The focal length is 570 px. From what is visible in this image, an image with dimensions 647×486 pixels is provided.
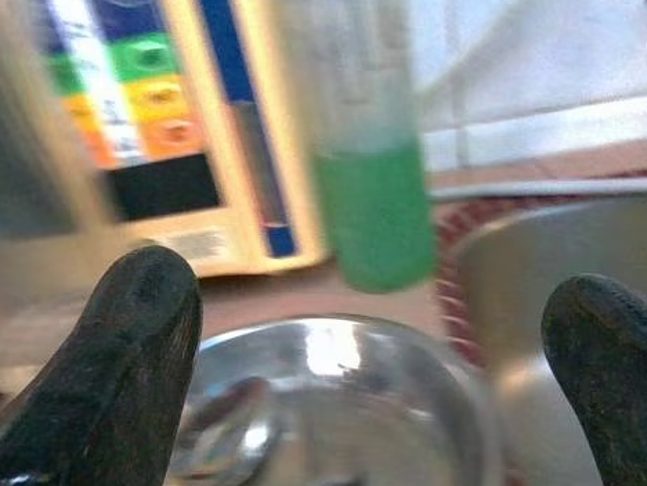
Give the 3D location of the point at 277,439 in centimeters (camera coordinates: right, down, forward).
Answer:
(-1.9, 8.0, 22.2)

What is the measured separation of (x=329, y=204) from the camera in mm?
307

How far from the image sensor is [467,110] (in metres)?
0.451

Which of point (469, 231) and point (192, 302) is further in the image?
point (469, 231)

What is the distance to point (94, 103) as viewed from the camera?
11.25 inches

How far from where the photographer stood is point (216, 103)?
0.927 ft

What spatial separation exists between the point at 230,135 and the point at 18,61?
0.100 metres

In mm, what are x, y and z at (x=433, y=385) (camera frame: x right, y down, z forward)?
(42, 54, 208)

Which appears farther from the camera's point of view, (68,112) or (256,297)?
(256,297)

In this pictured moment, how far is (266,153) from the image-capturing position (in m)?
0.293

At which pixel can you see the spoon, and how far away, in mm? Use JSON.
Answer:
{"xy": [219, 438], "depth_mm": 220}

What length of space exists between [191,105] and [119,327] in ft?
0.746

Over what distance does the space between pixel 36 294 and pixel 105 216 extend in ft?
0.178

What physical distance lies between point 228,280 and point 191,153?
3.69 inches

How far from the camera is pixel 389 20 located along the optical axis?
0.864 ft

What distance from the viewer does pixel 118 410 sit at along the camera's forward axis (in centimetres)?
6.5

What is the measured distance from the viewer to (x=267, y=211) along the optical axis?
307 mm

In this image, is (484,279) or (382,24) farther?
(484,279)
